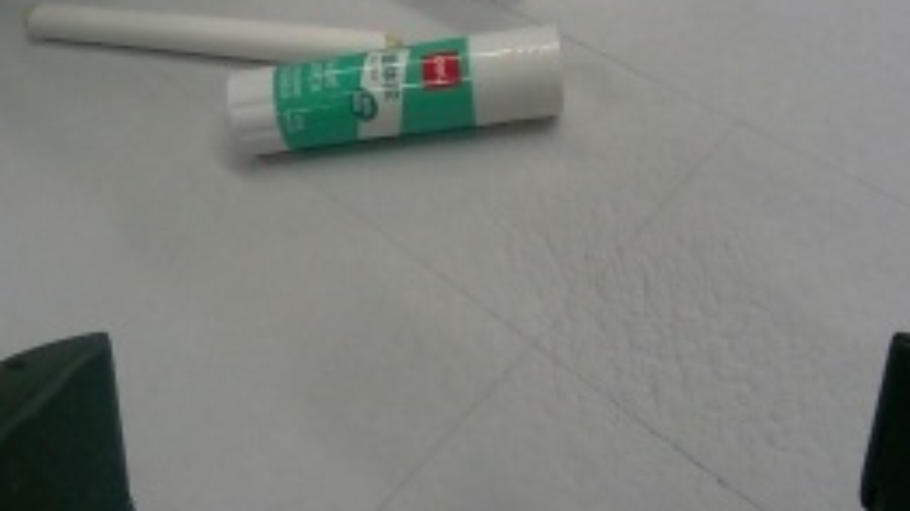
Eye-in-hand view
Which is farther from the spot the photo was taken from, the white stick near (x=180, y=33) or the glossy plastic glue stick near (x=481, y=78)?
white stick
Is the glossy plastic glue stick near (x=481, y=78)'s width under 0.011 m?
Nope
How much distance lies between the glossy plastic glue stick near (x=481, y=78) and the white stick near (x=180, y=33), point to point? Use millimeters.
116
